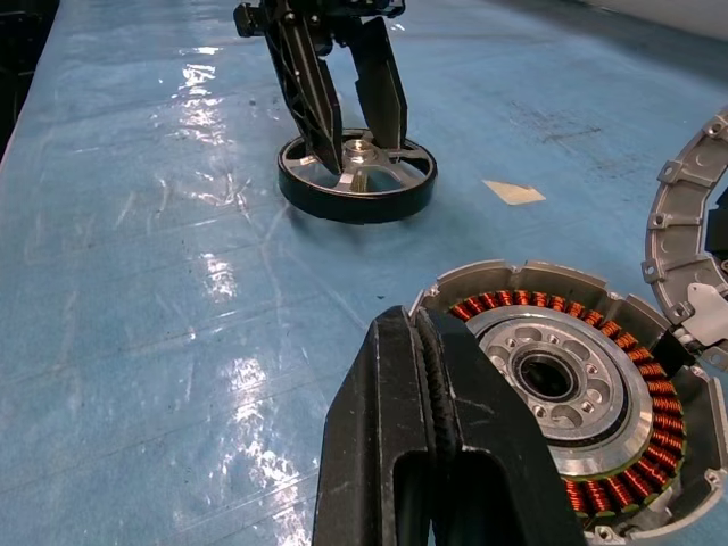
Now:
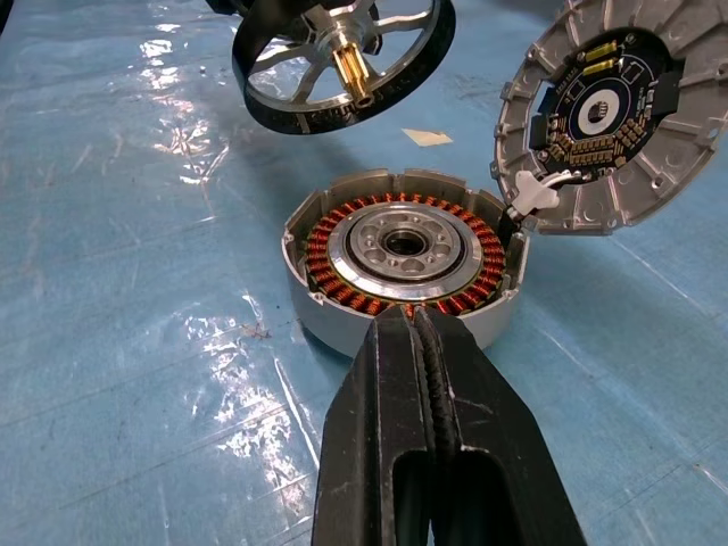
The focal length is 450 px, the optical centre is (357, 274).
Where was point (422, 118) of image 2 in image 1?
[503, 166]
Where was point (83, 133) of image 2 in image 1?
[125, 179]
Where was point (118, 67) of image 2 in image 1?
[162, 97]
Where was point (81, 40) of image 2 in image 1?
[122, 64]
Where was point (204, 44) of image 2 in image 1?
[251, 71]
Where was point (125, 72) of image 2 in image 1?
[169, 102]
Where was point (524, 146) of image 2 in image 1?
[699, 248]
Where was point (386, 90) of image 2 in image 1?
moved
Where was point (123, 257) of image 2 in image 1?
[175, 353]
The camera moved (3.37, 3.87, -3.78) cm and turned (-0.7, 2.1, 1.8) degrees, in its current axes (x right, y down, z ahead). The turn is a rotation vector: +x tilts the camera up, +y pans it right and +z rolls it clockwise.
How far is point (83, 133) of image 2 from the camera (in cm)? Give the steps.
Same point in image 1: (125, 179)
Lens distortion: small
Corrected for the turn = (125, 179) rotated by (0.7, -2.1, -1.8) degrees = (100, 179)
Shift in y = 179 - 133 = 46 px
Pixels from centre = 179 - 274 = -95 px
Depth = (focal length * move down - pixels from centre * move ahead) / shift = (450 * 3.87 - (-95) * (-3.78)) / 46 = (1741.5 - 359.1) / 46 = 1382.4 / 46 = 30.1 cm
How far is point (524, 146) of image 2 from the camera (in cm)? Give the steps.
Same point in image 1: (699, 248)
Lens distortion: small
Corrected for the turn = (699, 248) rotated by (0.7, -2.1, -1.8) degrees = (673, 233)
Shift in x = 673 - 524 = 149 px
Pixels from centre = 673 - 357 = 316 px
Depth = (focal length * move right - pixels from centre * move ahead) / shift = (450 * 3.37 - 316 * (-3.78)) / 149 = (1516.5 - (-1194.48)) / 149 = 2710.98 / 149 = 18.2 cm
